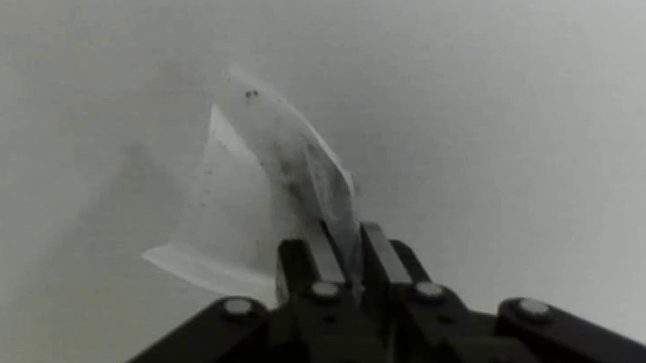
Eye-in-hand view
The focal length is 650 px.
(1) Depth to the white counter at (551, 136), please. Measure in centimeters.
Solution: 19.5
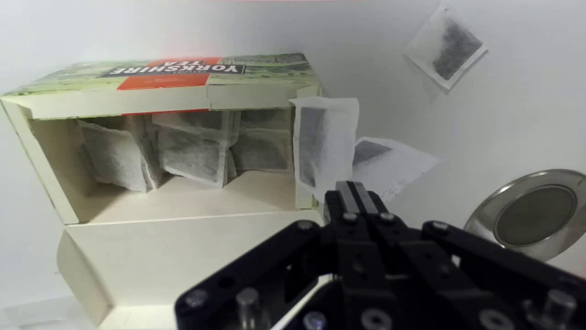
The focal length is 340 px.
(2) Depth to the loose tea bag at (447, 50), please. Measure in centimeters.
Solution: 36.9
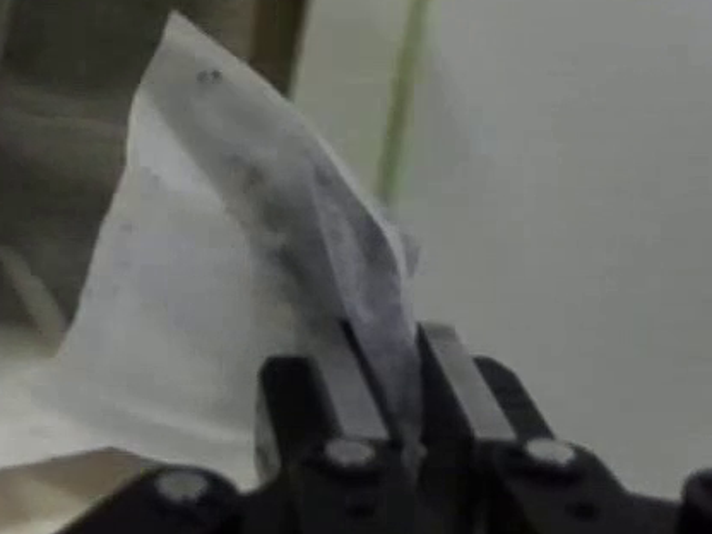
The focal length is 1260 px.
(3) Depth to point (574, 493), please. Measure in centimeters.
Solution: 12.9
